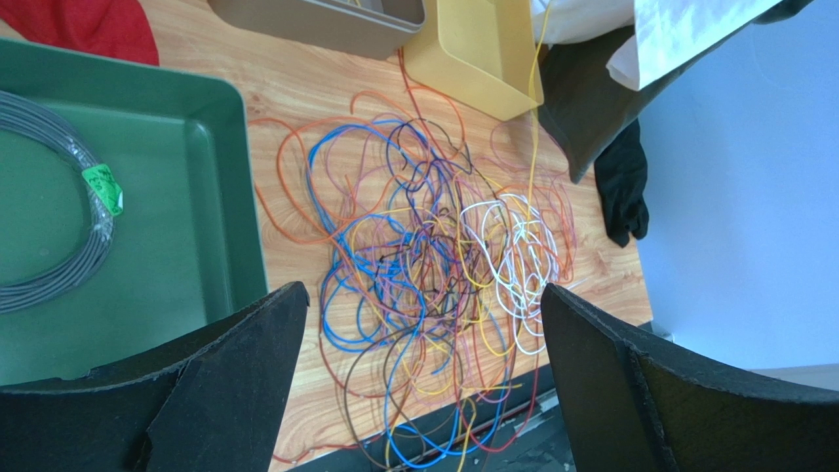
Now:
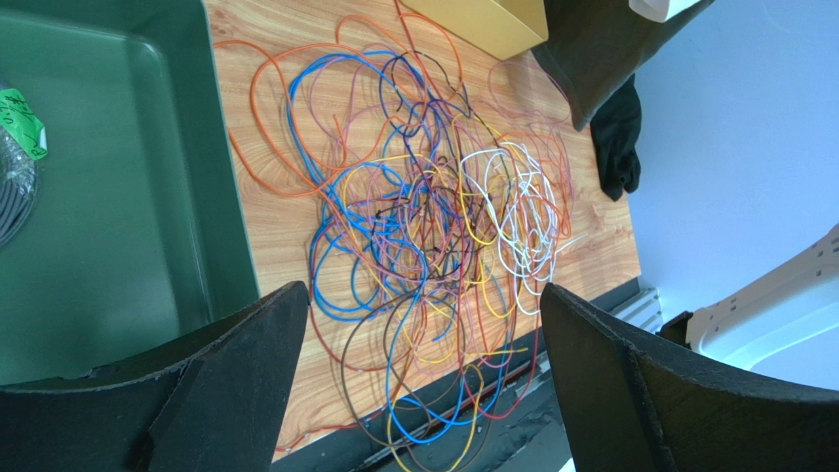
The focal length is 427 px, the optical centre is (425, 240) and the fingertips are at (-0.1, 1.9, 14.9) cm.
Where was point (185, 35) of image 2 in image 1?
[227, 116]
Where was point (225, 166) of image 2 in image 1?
[252, 218]
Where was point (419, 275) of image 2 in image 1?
[419, 313]
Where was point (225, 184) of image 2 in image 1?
[251, 232]
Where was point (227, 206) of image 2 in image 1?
[251, 250]
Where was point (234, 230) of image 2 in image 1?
[256, 269]
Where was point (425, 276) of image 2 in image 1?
[423, 314]
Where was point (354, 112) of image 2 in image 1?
[364, 171]
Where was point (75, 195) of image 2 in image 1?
[138, 242]
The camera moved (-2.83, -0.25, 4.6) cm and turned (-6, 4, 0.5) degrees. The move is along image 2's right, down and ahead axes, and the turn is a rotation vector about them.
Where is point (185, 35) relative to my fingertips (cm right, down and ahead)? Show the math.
In image 1: (227, 116)
Lens distortion: small, but the parallax is too slight for a reliable depth
Estimated depth ≈ 21.5 cm
Right of the camera ≈ -12.3 cm
Down from the camera ≈ -10.5 cm
From the fingertips = (right, down, depth) - fingertips = (-12.3, -10.5, 21.5) - (-0.1, 1.9, 14.9) = (-12.2, -12.4, 6.6) cm
If I closed now, would that point be between the fingertips? no
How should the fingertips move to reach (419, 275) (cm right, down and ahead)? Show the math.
In image 1: (419, 313)
Lens distortion: small
With the camera's turn undone = (419, 313) rotated by (6, -4, -0.5) degrees = (390, 268)
Disparity in x = 390 - 419 = -29 px
Pixels from centre = 390 - 425 = -35 px
Depth = (focal length * move right - pixels from centre * move ahead) / disparity = (427 * (-2.83) - (-35) * 4.6) / (-29) = (-1208.41 - (-161)) / (-29) = -1047.41 / (-29) = 36.1 cm
Right of the camera = (x - centre x) * depth / focal length = (419 - 425) * 36.1 / 427 = -0.5 cm
Down from the camera = (y - centre y) * depth / focal length = (275 - 240) * 36.1 / 427 = 3.0 cm
From the fingertips = (right, down, depth) - fingertips = (-0.5, 3.0, 36.1) - (-0.1, 1.9, 14.9) = (-0.4, 1.1, 21.2) cm
If I closed now, would that point be between the fingertips? no
